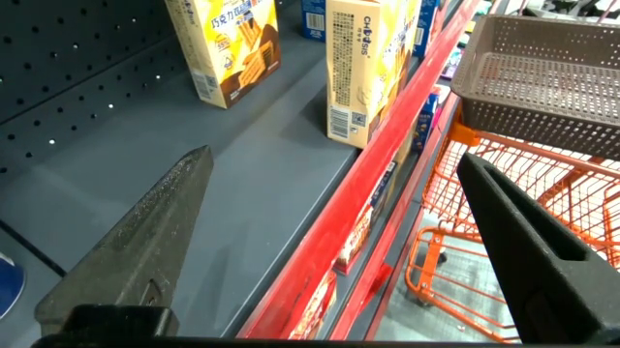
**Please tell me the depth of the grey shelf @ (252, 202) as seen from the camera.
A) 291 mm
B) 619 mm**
A)

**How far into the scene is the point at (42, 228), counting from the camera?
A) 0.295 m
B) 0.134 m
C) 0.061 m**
A)

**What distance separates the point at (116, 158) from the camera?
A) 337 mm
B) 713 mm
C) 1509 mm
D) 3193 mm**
A)

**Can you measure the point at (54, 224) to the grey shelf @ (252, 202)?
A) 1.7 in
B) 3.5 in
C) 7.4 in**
C)

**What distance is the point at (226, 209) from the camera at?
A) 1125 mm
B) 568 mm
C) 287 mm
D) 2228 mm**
C)

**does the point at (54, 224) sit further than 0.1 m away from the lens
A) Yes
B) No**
A)

